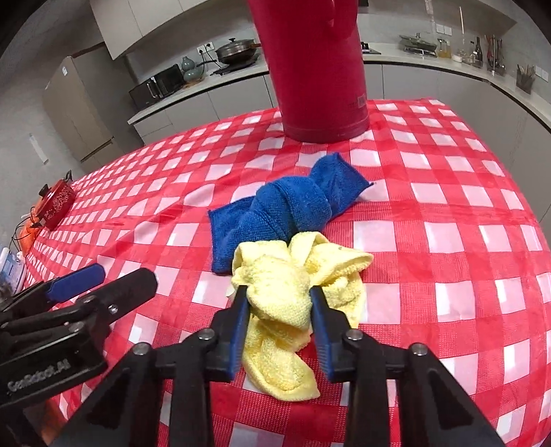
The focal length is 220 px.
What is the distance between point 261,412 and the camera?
10.1cm

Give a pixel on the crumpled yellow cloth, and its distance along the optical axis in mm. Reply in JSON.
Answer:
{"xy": [294, 275], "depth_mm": 110}

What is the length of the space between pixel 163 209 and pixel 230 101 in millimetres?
1422

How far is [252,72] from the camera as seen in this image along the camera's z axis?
48.36 inches

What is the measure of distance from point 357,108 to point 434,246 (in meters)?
0.19

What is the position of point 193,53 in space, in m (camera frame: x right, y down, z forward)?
(-0.757, -1.583, 1.491)

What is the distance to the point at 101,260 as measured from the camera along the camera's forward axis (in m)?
0.23

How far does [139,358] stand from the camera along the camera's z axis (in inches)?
2.29

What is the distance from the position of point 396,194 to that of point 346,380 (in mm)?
171

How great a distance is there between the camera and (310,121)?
0.831 feet

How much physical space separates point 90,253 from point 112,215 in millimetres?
81

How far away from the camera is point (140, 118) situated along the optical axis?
155.3 cm

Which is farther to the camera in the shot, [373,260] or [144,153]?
[144,153]

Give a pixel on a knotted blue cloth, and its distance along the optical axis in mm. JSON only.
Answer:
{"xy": [287, 206], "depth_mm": 151}

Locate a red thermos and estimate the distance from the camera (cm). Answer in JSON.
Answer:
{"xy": [312, 66], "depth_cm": 19.8}

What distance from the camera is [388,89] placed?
1.12 metres

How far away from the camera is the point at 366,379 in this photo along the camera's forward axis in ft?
0.17

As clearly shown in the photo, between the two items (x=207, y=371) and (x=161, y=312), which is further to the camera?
(x=161, y=312)

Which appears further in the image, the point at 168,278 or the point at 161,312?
the point at 168,278

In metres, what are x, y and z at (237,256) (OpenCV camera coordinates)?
(-0.024, 0.021, 0.137)
